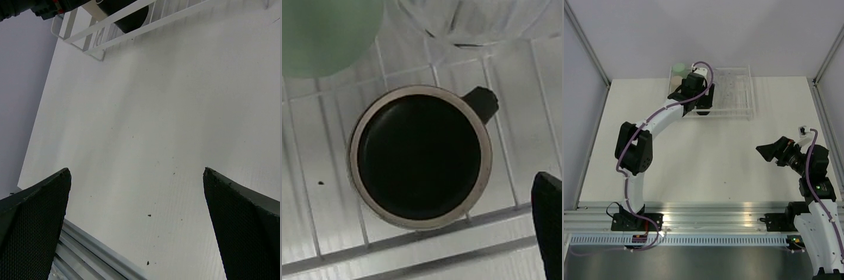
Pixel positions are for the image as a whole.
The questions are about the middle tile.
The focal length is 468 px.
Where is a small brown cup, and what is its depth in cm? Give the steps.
Location: (420, 156)
Endpoints: (411, 229), (428, 86)
Size in pixels = √((428 - 411)² + (229 - 86)²) = 144 px
True size ≈ 5.1 cm
Distance = focal length · true size / size in pixels = 468 · 5.1 / 144 = 16.6 cm
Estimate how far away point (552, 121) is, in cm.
28.8
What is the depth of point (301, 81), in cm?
29.1
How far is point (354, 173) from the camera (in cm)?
16.3
